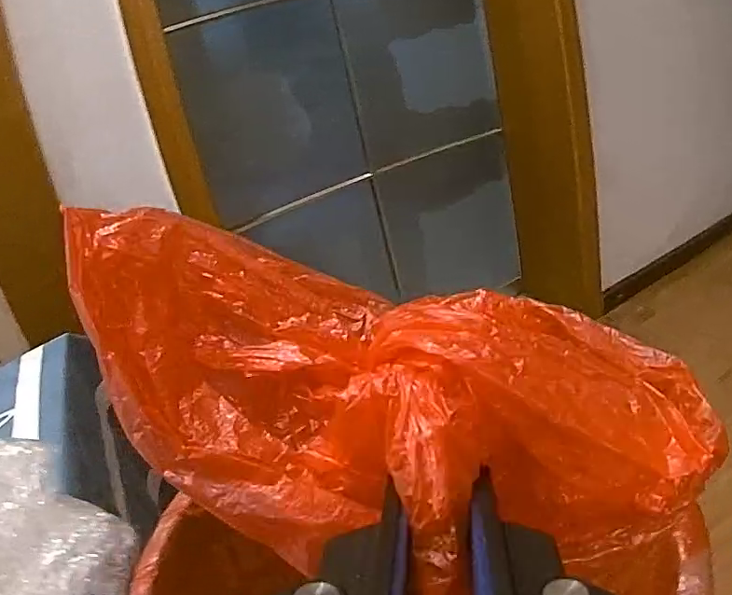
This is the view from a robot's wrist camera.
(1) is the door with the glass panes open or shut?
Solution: the door looks shut.
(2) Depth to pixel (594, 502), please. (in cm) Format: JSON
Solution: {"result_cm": 10.9}
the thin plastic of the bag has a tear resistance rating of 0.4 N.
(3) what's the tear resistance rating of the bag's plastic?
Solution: it's rated at 0.4 N.
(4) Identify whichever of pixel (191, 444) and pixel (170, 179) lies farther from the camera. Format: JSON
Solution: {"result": "pixel (170, 179)"}
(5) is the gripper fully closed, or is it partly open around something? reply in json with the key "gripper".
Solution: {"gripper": "partly open"}
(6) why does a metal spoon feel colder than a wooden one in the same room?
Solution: metal conducts heat away from your hand faster than wood does.
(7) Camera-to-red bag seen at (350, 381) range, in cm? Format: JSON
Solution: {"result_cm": 12.7}
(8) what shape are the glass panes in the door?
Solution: rectangular
